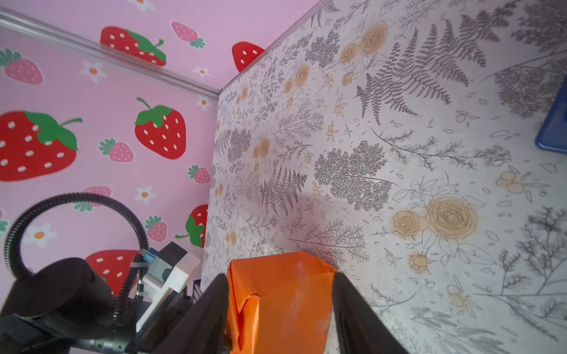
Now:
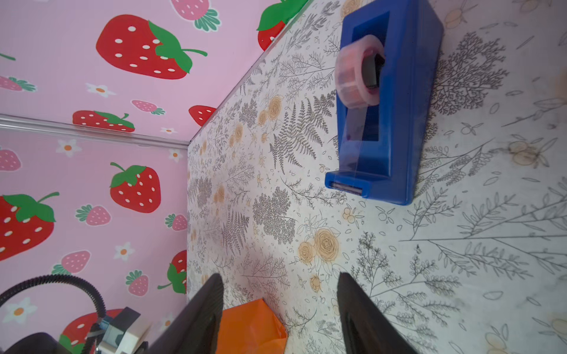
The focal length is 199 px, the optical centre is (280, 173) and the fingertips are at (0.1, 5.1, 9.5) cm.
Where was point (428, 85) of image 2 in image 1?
out of view
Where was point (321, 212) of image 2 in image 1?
[448, 175]
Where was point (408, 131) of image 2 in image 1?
out of view
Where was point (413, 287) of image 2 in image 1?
out of view
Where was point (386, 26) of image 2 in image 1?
out of view
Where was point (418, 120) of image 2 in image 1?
out of view
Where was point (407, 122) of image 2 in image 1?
out of view
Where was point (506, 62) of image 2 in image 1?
out of view
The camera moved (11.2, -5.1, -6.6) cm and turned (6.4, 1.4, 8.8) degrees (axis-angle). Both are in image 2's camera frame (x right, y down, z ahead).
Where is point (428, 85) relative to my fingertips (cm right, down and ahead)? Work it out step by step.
Same point in image 1: out of view, so can't triangulate
Depth by eye ~ 16.9 cm
Right of the camera ~ 12.7 cm
Down from the camera ~ -7.0 cm
Offset = (right, down, depth) - fingertips = (12.7, -7.0, 16.9) - (0.1, 5.1, 9.5) = (12.6, -12.1, 7.4) cm
Between the fingers? no
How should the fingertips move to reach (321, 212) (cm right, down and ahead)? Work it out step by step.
Same point in image 1: (448, 175)
Lens distortion: small
With the camera's turn undone = (448, 175) rotated by (-6.4, -1.4, -8.8) degrees = (440, 172)
Shift in x = 440 - 321 = 119 px
Pixels from centre = 440 - 280 = 160 px
Depth = (focal length * move right - pixels from centre * move ahead) / shift = (199 * 11.2 - 160 * (-6.6)) / 119 = (2228.8 - (-1056)) / 119 = 3284.8 / 119 = 27.6 cm
Right of the camera ~ 5.8 cm
Down from the camera ~ 5.0 cm
Offset = (right, down, depth) - fingertips = (5.8, 5.0, 27.6) - (0.1, 5.1, 9.5) = (5.7, -0.1, 18.1) cm
Between the fingers? no
